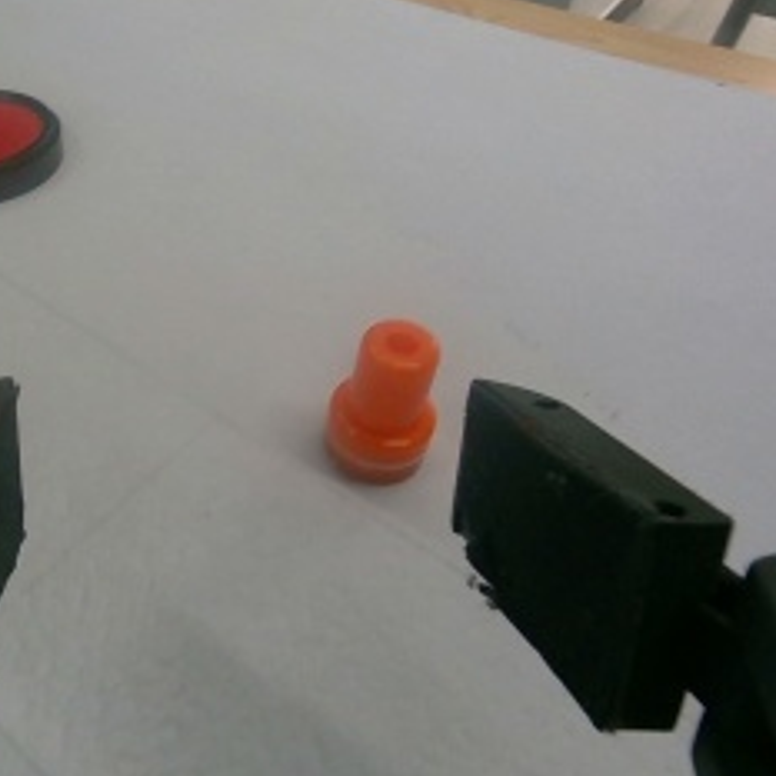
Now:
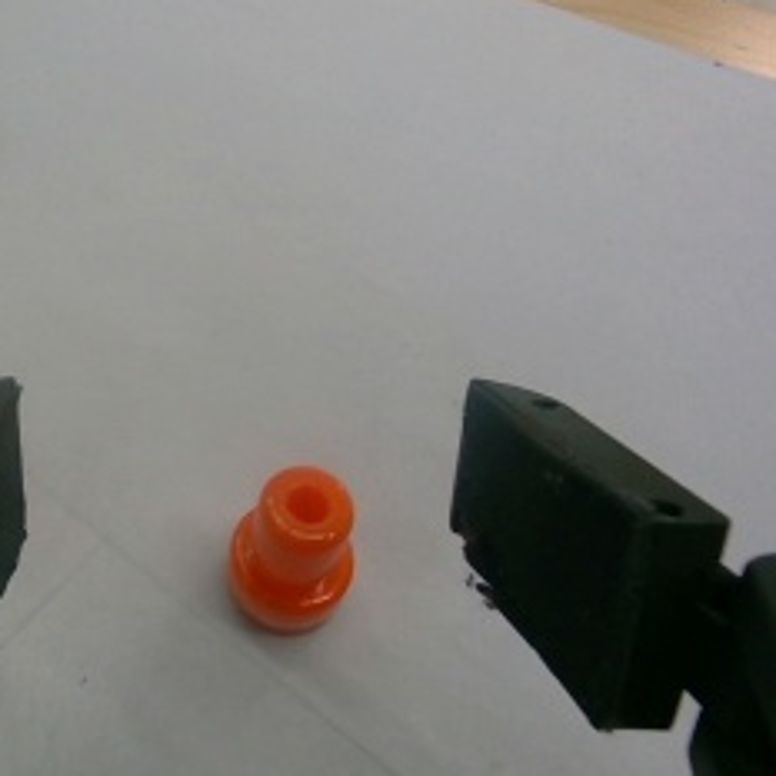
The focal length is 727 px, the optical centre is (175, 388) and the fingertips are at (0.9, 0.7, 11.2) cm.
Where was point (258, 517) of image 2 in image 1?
[354, 374]
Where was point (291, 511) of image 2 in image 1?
[389, 348]
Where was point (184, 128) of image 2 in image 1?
[261, 132]
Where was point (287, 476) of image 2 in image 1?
[382, 326]
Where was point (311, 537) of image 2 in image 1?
[408, 365]
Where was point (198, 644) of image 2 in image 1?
[302, 489]
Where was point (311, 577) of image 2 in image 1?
[405, 415]
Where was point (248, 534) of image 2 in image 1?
[345, 394]
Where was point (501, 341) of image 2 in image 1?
[544, 319]
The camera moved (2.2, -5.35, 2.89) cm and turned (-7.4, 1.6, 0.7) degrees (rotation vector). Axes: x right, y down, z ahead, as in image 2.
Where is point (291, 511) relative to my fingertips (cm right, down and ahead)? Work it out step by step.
Match in image 1: (389, 348)
Lens distortion: small
With the camera's turn undone = (389, 348) rotated by (7.4, -1.6, -0.7) degrees = (369, 251)
Shift in y = 251 - 511 = -260 px
Pixels from centre = 251 - 388 = -137 px
Depth = (focal length * move down - pixels from centre * move ahead) / shift = (727 * (-5.35) - (-137) * 2.89) / (-260) = (-3889.45 - (-395.93)) / (-260) = -3493.52 / (-260) = 13.4 cm
Right of the camera = (x - centre x) * depth / focal length = (291 - 175) * 13.4 / 727 = 2.1 cm
Down from the camera = (y - centre y) * depth / focal length = (511 - 388) * 13.4 / 727 = 2.3 cm
From the fingertips = (right, down, depth) - fingertips = (2.1, 2.3, 13.4) - (0.9, 0.7, 11.2) = (1.2, 1.6, 2.2) cm
If I closed now, would that point be between the fingertips? no
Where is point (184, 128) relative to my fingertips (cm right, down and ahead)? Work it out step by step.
Match in image 1: (261, 132)
Lens distortion: small
With the camera's turn undone = (261, 132) rotated by (7.4, -1.6, -0.7) degrees = (241, 21)
Shift in y = 21 - 128 = -107 px
Pixels from centre = 21 - 388 = -367 px
Depth = (focal length * move down - pixels from centre * move ahead) / shift = (727 * (-5.35) - (-367) * 2.89) / (-107) = (-3889.45 - (-1060.63)) / (-107) = -2828.82 / (-107) = 26.4 cm
Right of the camera = (x - centre x) * depth / focal length = (184 - 175) * 26.4 / 727 = 0.3 cm
Down from the camera = (y - centre y) * depth / focal length = (128 - 388) * 26.4 / 727 = -9.4 cm
From the fingertips = (right, down, depth) - fingertips = (0.3, -9.4, 26.4) - (0.9, 0.7, 11.2) = (-0.6, -10.1, 15.2) cm
If I closed now, would that point be between the fingertips? no
